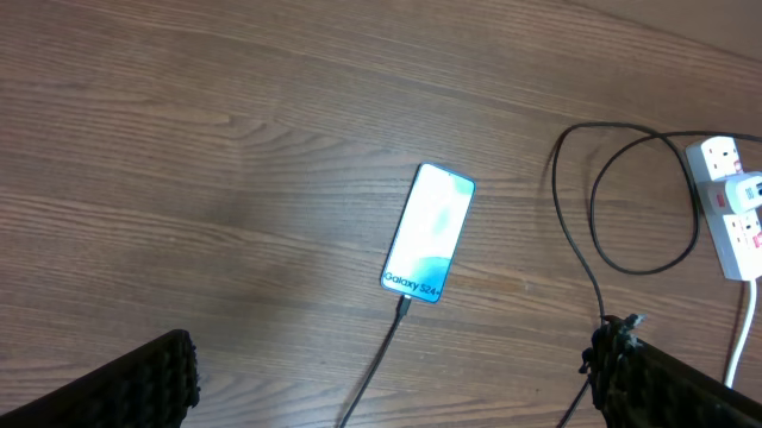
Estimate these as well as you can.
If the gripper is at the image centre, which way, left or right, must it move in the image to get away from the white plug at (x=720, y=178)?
left
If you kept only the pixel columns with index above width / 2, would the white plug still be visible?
yes
